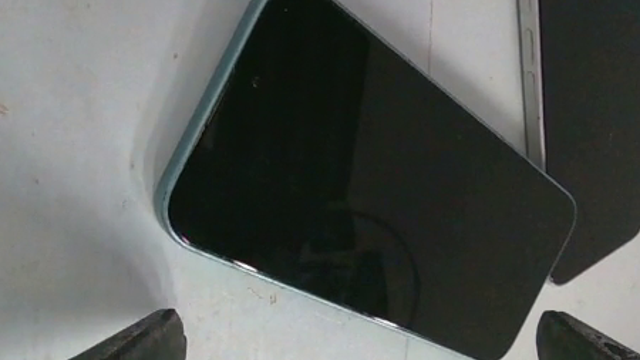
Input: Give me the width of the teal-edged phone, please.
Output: 71 millimeters
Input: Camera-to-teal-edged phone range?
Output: 183 millimeters
